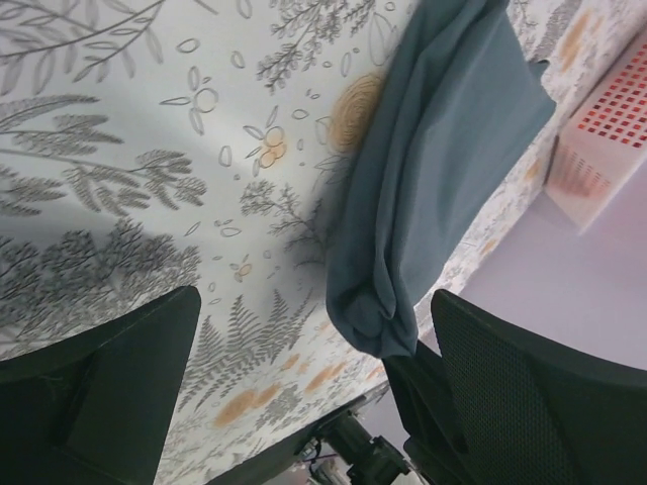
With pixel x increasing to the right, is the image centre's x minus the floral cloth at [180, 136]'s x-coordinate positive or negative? Positive.
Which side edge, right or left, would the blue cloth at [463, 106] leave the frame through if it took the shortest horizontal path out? Right.
